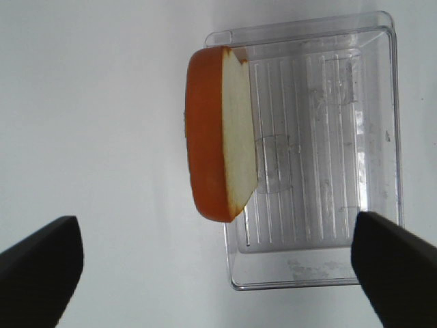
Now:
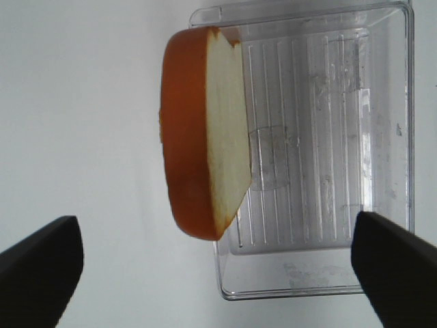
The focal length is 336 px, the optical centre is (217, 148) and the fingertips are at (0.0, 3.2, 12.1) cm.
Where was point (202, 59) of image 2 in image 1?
[218, 73]
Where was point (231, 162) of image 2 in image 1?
[240, 161]
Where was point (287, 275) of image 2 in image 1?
[291, 270]
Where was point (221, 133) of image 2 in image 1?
[233, 134]
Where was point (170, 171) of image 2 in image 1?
[192, 160]
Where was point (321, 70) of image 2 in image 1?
[319, 85]
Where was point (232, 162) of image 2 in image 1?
[241, 161]
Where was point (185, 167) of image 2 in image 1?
[205, 157]
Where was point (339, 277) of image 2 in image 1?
[338, 271]
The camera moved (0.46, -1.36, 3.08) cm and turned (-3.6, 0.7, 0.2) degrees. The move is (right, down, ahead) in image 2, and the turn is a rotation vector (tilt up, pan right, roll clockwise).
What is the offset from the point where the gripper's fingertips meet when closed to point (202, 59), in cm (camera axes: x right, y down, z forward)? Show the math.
Same point in image 1: (218, 73)
Lens distortion: small
Without the rotation = (218, 73) rotated by (3.6, -0.7, -0.2) degrees = (214, 50)
Parallax in x = 214 - 202 = 12 px
Pixels from centre = 214 - 217 = -3 px
Depth = (focal length · move right - pixels from centre · move ahead) / parallax = (336 · 0.46 - (-3) · 3.08) / 12 = (154.56 - (-9.24)) / 12 = 163.8 / 12 = 13.7 cm
Right of the camera = (x - centre x) · depth / focal length = (202 - 217) · 13.7 / 336 = -0.6 cm
Down from the camera = (y - centre y) · depth / focal length = (59 - 148) · 13.7 / 336 = -3.6 cm
Offset = (right, down, depth) - fingertips = (-0.6, -3.6, 13.7) - (0.0, 3.2, 12.1) = (-0.6, -6.8, 1.6) cm
If I closed now, would that point be between the fingertips? no
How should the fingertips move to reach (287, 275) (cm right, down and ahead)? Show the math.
Same point in image 1: (291, 270)
Lens distortion: small
Without the rotation = (291, 270) rotated by (3.6, -0.7, -0.2) degrees = (286, 246)
Parallax in y = 246 - 275 = -29 px
Pixels from centre = 246 - 148 = 98 px
Depth = (focal length · move down - pixels from centre · move ahead) / parallax = (336 · (-1.36) - 98 · 3.08) / (-29) = (-456.96 - 301.84) / (-29) = -758.8 / (-29) = 26.2 cm
Right of the camera = (x - centre x) · depth / focal length = (287 - 217) · 26.2 / 336 = 5.5 cm
Down from the camera = (y - centre y) · depth / focal length = (275 - 148) · 26.2 / 336 = 9.9 cm
Offset = (right, down, depth) - fingertips = (5.5, 9.9, 26.2) - (0.0, 3.2, 12.1) = (5.5, 6.7, 14.1) cm
If I closed now, would that point be between the fingertips? no
